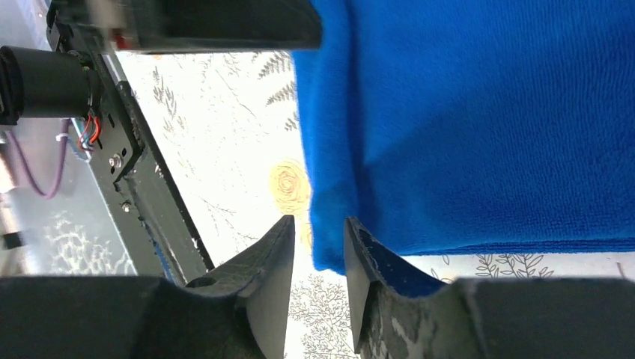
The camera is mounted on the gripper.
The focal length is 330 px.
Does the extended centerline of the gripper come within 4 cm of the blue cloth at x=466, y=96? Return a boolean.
False

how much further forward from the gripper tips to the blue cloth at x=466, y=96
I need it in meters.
0.032 m.

